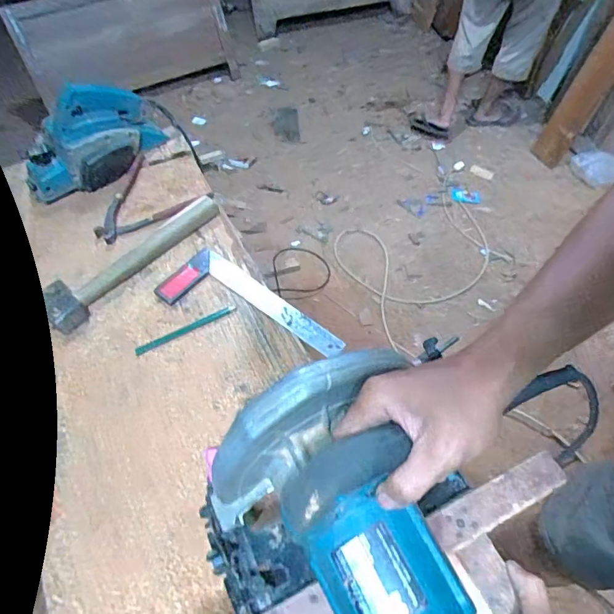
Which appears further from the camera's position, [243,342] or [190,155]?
[190,155]

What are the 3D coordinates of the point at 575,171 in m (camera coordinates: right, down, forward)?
(1.165, -0.590, 2.031)

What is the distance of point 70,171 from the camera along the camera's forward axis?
917 mm

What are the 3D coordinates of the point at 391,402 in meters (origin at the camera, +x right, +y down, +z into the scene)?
(0.056, 0.063, 0.308)

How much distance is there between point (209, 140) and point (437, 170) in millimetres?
1270

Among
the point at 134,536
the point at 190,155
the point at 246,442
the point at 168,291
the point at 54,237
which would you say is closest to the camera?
the point at 246,442

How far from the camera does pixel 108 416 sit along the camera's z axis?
660 mm

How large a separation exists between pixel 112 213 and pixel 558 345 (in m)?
0.821

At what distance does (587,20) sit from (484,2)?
62.6 centimetres

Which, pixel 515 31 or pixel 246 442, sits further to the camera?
pixel 515 31

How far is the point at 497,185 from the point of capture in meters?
2.012

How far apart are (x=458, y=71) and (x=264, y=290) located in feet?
6.719

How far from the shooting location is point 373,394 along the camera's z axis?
0.316 metres

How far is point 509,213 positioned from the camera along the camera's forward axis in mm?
1892

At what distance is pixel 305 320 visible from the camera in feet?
2.452

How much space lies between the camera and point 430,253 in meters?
1.762

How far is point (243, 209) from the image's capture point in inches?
79.14

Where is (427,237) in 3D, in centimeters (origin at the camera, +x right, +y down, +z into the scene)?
(47.2, -27.1, 183.2)

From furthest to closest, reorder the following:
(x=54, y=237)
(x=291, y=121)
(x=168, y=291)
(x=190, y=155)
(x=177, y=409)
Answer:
(x=291, y=121) → (x=190, y=155) → (x=54, y=237) → (x=168, y=291) → (x=177, y=409)

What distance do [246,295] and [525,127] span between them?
7.246 ft

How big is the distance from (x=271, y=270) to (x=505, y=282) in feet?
2.737

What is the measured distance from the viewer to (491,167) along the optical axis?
209.1 cm

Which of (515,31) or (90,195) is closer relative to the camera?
(90,195)
